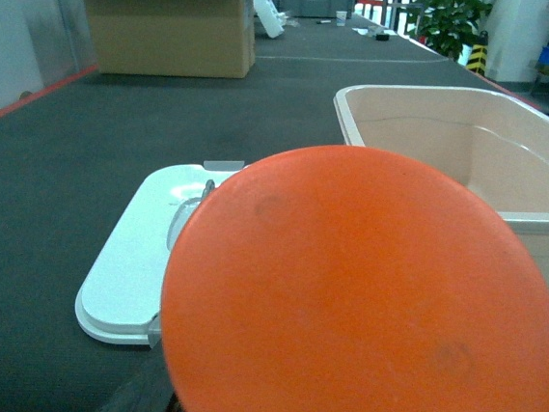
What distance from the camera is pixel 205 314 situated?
6.9 centimetres

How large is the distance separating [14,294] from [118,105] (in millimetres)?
663

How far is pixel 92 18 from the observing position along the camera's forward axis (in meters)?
1.131

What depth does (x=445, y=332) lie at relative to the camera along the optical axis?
6.3 cm

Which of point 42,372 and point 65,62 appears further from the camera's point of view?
point 65,62

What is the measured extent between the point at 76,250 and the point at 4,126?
53.5 centimetres

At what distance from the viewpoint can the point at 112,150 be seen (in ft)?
2.396

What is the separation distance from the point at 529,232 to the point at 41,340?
418 mm

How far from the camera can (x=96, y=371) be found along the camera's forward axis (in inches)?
13.15

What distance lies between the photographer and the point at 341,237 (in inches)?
2.87

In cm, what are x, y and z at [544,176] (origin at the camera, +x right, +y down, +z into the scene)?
(29.8, -3.3, 42.3)

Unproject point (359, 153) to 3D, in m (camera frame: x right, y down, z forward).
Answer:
(0.018, -0.011, 0.083)

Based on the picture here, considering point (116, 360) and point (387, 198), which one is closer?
point (387, 198)

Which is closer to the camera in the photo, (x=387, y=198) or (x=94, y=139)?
(x=387, y=198)

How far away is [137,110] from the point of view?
0.928 m

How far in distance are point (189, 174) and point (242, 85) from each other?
0.613m

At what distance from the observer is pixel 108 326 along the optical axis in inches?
14.05
